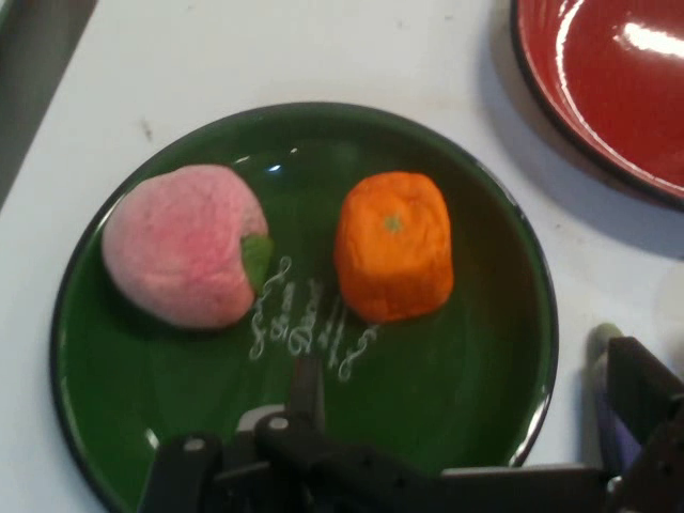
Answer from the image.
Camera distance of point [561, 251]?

13.0 in.

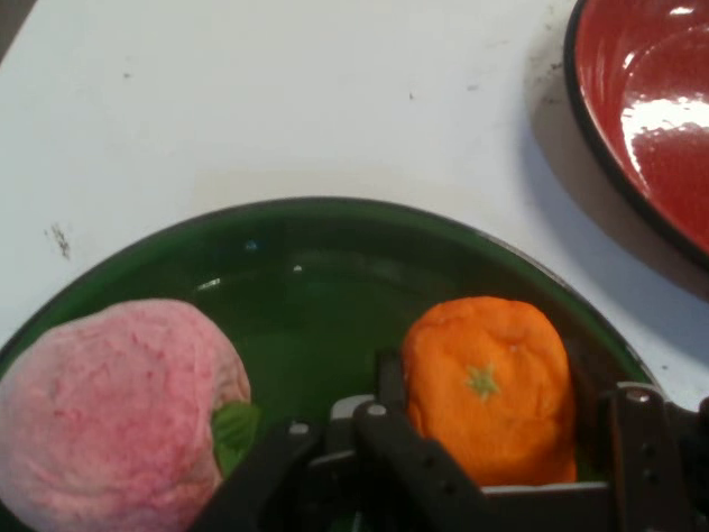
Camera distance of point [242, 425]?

8.2 in.

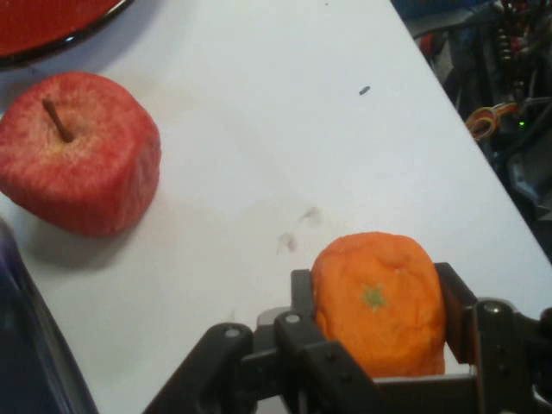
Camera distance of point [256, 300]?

10.5 in.

